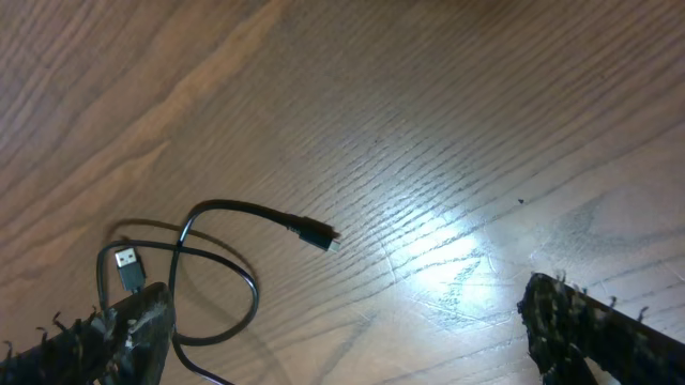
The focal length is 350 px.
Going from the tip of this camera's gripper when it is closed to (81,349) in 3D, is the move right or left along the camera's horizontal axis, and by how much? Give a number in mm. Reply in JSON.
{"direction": "left", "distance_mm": 47}

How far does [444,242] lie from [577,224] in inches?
2.96

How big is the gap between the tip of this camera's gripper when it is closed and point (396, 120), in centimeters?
12.9

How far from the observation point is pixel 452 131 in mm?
192

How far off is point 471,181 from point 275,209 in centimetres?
12.3

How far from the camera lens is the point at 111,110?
0.729ft

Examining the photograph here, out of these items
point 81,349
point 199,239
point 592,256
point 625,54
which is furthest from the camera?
point 199,239

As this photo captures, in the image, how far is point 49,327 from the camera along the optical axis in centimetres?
31.6

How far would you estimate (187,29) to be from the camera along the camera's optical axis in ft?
0.640

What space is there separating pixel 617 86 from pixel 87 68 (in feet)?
0.980

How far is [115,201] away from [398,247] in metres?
0.204

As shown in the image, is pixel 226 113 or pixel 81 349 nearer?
pixel 81 349

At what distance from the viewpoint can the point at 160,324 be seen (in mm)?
87

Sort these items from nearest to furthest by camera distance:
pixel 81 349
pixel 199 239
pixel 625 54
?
1. pixel 81 349
2. pixel 625 54
3. pixel 199 239

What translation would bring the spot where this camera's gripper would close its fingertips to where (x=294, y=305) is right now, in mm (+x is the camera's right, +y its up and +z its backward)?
(-33, -50, -163)

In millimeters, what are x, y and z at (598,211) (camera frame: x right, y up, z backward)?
(147, -11, -194)

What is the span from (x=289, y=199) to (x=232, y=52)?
93 mm

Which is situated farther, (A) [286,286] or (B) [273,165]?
(A) [286,286]

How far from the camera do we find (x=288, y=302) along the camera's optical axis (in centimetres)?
25.7

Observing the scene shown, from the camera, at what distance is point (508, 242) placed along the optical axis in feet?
0.691

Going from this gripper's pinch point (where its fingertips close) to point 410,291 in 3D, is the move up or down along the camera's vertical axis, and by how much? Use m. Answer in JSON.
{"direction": "down", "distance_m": 0.033}

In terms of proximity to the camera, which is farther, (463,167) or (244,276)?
(244,276)

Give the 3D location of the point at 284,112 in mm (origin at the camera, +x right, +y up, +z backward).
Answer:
(-32, 46, -204)

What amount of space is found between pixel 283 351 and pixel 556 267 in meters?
0.206

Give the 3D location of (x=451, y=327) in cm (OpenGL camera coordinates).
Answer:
(7.8, -9.6, -24.1)

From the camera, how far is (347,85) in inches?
7.56

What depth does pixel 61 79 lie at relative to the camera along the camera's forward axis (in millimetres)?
220
